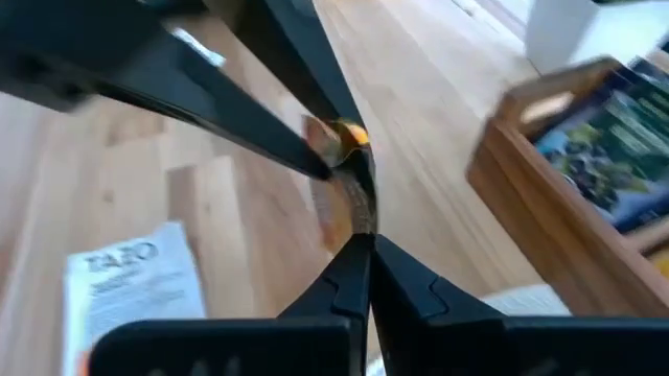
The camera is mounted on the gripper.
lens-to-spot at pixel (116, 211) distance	216 millimetres
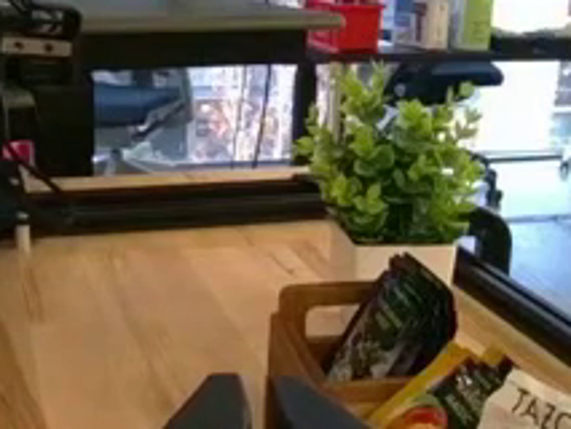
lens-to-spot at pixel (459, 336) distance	585 millimetres
